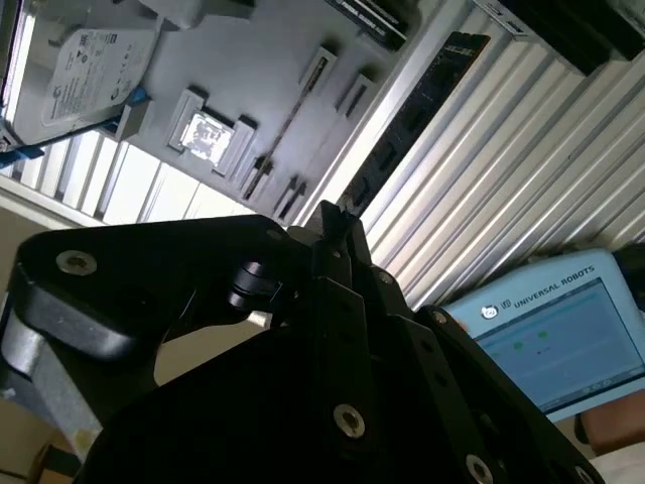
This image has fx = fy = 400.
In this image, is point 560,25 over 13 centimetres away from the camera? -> yep
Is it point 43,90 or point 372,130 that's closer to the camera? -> point 43,90
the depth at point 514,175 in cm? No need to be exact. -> about 37 centimetres
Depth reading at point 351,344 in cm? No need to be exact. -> about 8 centimetres
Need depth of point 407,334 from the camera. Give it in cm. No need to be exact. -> about 9 centimetres
